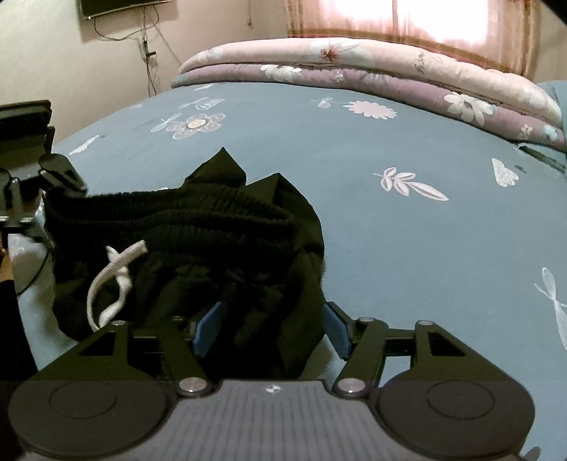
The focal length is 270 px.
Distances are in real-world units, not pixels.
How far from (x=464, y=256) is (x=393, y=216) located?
0.348 feet

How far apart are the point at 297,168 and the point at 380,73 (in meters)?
0.618

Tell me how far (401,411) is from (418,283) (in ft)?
0.766

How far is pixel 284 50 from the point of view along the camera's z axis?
889 mm

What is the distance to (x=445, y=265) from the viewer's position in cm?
26.0

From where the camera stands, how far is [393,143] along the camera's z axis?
493 millimetres

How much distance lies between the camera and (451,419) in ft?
0.125

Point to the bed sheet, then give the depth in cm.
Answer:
[390,213], 33.0 cm

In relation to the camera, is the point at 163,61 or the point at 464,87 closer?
the point at 464,87

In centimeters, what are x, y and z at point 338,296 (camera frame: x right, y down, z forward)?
(5.2, 6.2, 24.4)

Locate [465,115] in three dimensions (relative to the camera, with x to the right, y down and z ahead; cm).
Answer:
(55.3, -35.5, 62.4)

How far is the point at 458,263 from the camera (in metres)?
0.261

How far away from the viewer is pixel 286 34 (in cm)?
213.5

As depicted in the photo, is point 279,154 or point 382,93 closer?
point 279,154

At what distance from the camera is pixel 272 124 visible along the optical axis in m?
0.587

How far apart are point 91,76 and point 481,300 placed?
198.1 centimetres

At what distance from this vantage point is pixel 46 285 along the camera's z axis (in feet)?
0.875

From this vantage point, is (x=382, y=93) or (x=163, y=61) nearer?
(x=382, y=93)
